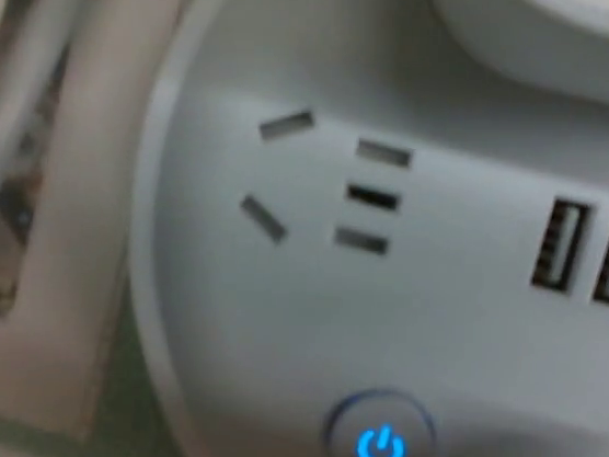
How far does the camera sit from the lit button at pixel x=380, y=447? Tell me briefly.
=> Looks like 14.3 centimetres.
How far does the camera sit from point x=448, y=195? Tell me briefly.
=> Looks like 14.0 centimetres.
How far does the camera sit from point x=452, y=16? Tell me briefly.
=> Looks like 12.7 centimetres.
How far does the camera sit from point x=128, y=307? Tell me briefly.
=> Looks like 17.4 centimetres.
